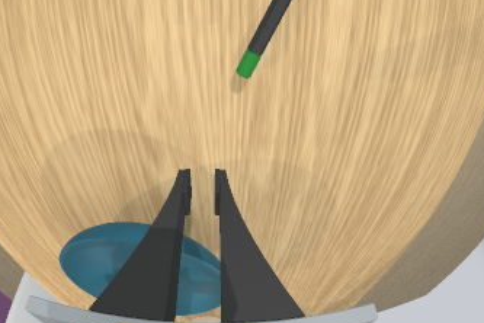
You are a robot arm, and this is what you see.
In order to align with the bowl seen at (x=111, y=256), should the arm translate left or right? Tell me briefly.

Left, that's it.

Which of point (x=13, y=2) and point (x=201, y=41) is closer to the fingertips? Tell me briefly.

Point (x=201, y=41) sits closer.

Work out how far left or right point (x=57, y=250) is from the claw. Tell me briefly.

19.5 centimetres to the left or so.

